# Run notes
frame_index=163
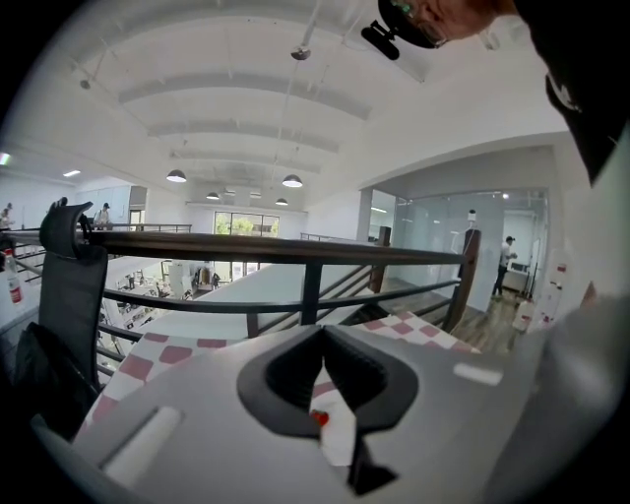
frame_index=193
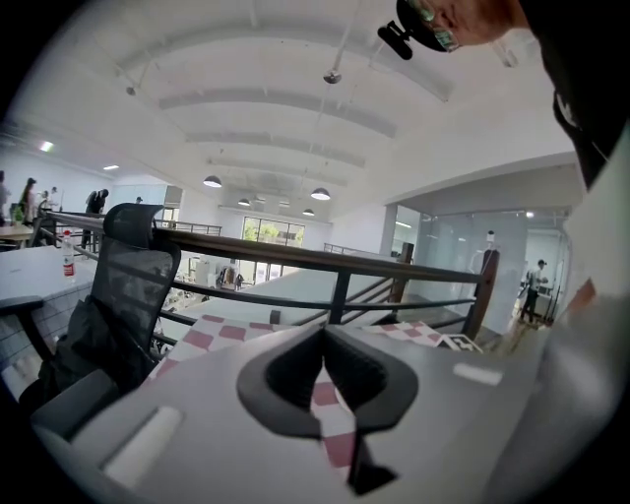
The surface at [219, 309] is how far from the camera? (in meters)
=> 1.7 meters
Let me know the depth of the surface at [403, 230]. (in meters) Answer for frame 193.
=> 4.2 meters
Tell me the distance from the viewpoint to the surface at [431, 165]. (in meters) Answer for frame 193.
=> 1.7 meters
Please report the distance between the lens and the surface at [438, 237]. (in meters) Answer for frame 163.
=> 3.0 meters
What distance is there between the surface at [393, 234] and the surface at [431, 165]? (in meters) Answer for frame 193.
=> 1.9 meters
